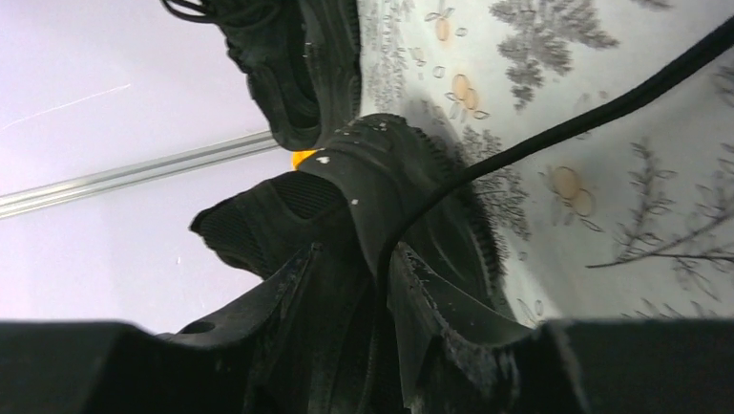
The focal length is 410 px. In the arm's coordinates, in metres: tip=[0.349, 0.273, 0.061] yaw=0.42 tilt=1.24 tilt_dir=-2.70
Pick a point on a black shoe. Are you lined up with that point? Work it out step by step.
Black shoe: at (380, 160)
Where the gripper would land if lowered vertically: (435, 227)
Error right in the picture ~ -0.034 m
Error up in the picture ~ 0.007 m
Picture right, in the arm's axes = (cos(yaw), sin(yaw)) = (cos(0.42), sin(0.42)) = (0.913, 0.408)
Picture up, in the arm's axes = (-sin(yaw), cos(yaw)) = (-0.408, 0.913)
Move = error right * picture right + error up * picture up = -0.034 * (0.913, 0.408) + 0.007 * (-0.408, 0.913) = (-0.034, -0.007) m
New position = tip + move = (0.349, 0.273) + (-0.034, -0.007) = (0.315, 0.266) m
Distance to move = sqrt((-0.034)**2 + (-0.007)**2) = 0.035 m
Lined up (within 0.02 m)? 0.035 >= 0.02, so no
